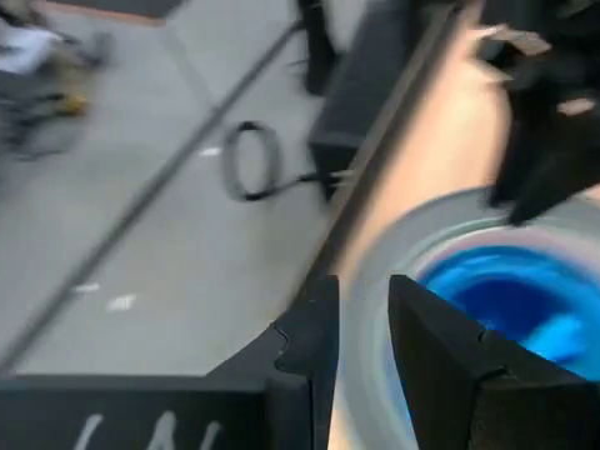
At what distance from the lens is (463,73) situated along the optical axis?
1.504 ft

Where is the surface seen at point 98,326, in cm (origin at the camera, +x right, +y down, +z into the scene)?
(-68.0, 34.5, 141.1)

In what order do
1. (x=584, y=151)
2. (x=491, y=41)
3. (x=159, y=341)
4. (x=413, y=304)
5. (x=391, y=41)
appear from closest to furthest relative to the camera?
(x=413, y=304)
(x=584, y=151)
(x=491, y=41)
(x=391, y=41)
(x=159, y=341)

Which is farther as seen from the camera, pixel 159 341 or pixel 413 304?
pixel 159 341

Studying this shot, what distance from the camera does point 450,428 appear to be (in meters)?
0.067

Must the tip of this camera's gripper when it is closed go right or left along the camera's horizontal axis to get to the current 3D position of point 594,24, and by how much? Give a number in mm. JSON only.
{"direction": "right", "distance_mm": 123}

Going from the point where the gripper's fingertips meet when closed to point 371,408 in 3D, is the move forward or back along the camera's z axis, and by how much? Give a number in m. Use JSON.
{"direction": "forward", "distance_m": 0.150}

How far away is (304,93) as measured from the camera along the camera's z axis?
190.7 cm

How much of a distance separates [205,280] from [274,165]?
1.662 feet

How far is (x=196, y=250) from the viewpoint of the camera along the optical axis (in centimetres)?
150.8

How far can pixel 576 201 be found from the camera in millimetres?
318

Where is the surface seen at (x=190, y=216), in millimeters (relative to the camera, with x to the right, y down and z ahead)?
(-421, -31, 1608)

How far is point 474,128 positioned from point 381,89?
0.526 meters

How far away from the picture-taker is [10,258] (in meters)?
1.676

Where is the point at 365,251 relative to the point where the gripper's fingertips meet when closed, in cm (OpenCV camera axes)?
(3.7, 0.2, 22.7)

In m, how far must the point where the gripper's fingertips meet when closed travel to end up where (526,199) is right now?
0.173

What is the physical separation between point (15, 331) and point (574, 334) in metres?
1.714

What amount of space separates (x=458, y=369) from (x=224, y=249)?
145.3 cm

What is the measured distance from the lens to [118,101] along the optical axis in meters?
2.178

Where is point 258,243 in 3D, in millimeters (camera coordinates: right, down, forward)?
(-147, 65, 1467)

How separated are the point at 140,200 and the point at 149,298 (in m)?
0.473

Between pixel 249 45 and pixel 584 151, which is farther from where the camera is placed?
pixel 249 45

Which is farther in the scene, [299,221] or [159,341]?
[299,221]

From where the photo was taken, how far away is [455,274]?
289mm

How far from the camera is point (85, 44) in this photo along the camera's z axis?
8.389 ft

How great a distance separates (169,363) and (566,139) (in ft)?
4.247

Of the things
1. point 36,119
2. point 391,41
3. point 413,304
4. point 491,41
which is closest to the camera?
point 413,304
